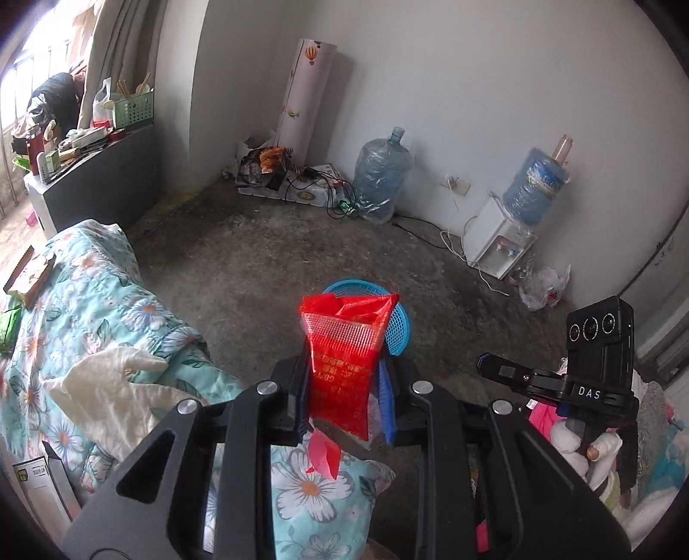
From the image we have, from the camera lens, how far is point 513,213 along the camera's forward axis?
1.145 meters

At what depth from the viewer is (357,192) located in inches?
51.83

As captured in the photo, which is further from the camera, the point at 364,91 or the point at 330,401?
the point at 364,91

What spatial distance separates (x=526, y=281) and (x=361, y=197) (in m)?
1.101

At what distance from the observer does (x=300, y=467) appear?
0.189 m

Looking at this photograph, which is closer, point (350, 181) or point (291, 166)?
point (291, 166)

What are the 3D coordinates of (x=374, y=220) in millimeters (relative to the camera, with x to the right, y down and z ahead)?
(148, -284, 1375)

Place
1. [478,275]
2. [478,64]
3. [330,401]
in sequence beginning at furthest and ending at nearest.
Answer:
[478,275] > [478,64] > [330,401]

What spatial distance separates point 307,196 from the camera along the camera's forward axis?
1.264 metres

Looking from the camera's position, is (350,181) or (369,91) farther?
(350,181)

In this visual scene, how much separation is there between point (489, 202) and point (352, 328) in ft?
4.884

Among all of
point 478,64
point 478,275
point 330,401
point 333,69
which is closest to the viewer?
point 330,401

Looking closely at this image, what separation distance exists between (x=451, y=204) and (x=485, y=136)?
45.9 cm

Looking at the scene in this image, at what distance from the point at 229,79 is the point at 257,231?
77.8 centimetres

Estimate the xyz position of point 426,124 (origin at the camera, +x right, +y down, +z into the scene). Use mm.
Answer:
(418, -784, 1184)

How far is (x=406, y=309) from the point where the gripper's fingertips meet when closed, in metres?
0.938

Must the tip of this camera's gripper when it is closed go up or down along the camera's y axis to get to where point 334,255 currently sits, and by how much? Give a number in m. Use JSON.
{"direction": "up", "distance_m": 0.117}

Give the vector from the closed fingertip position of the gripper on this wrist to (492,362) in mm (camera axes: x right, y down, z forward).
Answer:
(101, 26, 26)

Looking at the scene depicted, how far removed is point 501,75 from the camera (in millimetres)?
875

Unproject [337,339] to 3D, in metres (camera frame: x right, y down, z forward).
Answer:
(-0.004, 0.026, 0.103)

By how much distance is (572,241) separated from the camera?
4.079 ft

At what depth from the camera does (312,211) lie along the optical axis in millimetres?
1284

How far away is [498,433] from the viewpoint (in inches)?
2.22

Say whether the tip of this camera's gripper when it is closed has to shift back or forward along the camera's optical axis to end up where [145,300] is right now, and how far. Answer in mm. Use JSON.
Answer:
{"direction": "forward", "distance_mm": 119}

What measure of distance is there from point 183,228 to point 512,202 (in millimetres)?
1573

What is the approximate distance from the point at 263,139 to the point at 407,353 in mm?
1381

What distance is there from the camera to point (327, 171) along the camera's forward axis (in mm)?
1361
